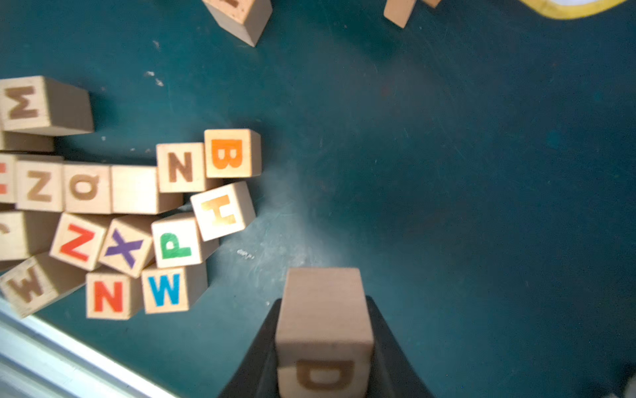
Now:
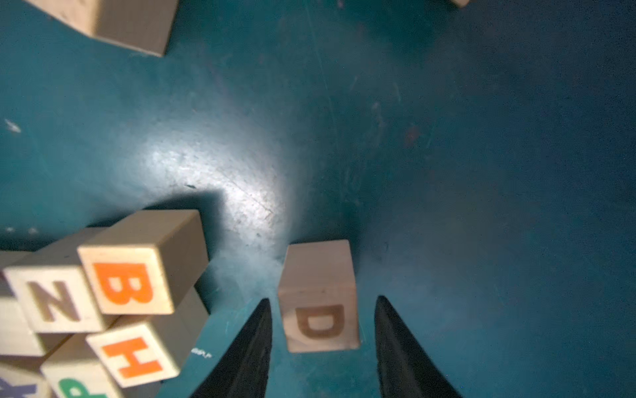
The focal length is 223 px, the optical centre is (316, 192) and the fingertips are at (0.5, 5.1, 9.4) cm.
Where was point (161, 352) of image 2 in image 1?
[237, 208]
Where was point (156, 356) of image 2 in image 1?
[233, 211]
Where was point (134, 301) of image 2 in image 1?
[229, 166]
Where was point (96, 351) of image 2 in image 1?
[195, 208]
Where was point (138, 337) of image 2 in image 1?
[225, 194]
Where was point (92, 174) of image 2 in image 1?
[200, 112]
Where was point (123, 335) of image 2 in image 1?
[216, 193]
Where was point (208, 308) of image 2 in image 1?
[256, 211]
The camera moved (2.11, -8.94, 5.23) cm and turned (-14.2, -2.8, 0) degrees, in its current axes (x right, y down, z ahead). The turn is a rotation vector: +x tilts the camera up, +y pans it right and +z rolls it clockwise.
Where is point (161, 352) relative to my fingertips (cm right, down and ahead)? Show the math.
Match in image 1: (237, 208)
Lens distortion: small
Without the rotation = (237, 208) rotated by (14.2, 2.8, 0) degrees = (248, 152)
Parallax in y = 152 − 352 = -200 px
Pixels from centre = 152 − 192 = -40 px
Depth = (focal length × move down − pixels from centre × move ahead) ÷ parallax = (223 × (-8.94) − (-40) × 5.23) ÷ (-200) = (-1993.62 − (-209.2)) ÷ (-200) = -1784.42 ÷ (-200) = 8.9 cm
Right of the camera ≈ -6.2 cm
Down from the camera ≈ 6.0 cm
Offset = (right, down, depth) − fingertips = (-6.2, 6.0, 8.9) − (0.5, 5.1, 9.4) = (-6.7, 0.9, -0.5) cm
If I closed now, would that point be between the fingertips? no
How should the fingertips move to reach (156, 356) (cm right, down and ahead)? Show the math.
Match in image 1: (233, 211)
Lens distortion: small
Without the rotation = (233, 211) rotated by (14.2, 2.8, 0) degrees = (245, 155)
Parallax in y = 155 − 356 = -201 px
Pixels from centre = 155 − 192 = -37 px
Depth = (focal length × move down − pixels from centre × move ahead) ÷ parallax = (223 × (-8.94) − (-37) × 5.23) ÷ (-201) = (-1993.62 − (-193.51)) ÷ (-201) = -1800.11 ÷ (-201) = 9.0 cm
Right of the camera ≈ -6.4 cm
Down from the camera ≈ 6.2 cm
Offset = (right, down, depth) − fingertips = (-6.4, 6.2, 9.0) − (0.5, 5.1, 9.4) = (-6.9, 1.1, -0.4) cm
If I closed now, would that point be between the fingertips? no
